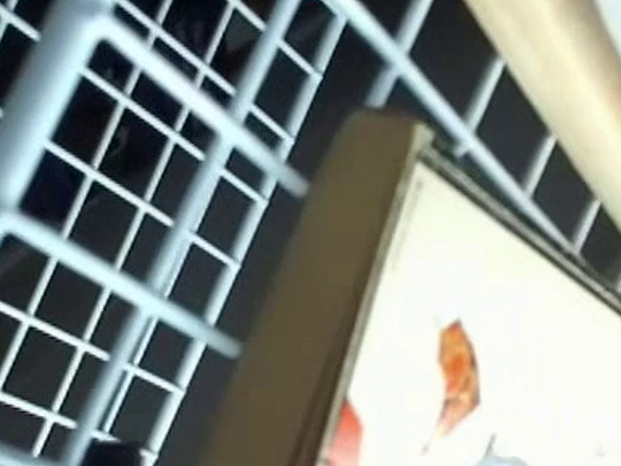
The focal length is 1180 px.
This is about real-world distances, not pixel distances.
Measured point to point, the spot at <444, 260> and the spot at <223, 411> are 4.2 centimetres apart.
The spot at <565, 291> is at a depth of 22.5 centimetres.
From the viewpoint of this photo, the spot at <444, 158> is 18.4 centimetres away.
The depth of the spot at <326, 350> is 17.1 centimetres.
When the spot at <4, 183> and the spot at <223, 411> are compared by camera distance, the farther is the spot at <223, 411>.
